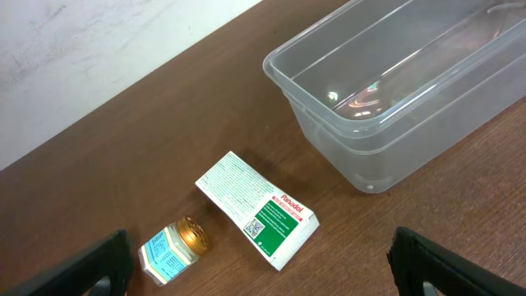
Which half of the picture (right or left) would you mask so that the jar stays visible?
right

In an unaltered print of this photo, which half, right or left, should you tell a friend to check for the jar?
left

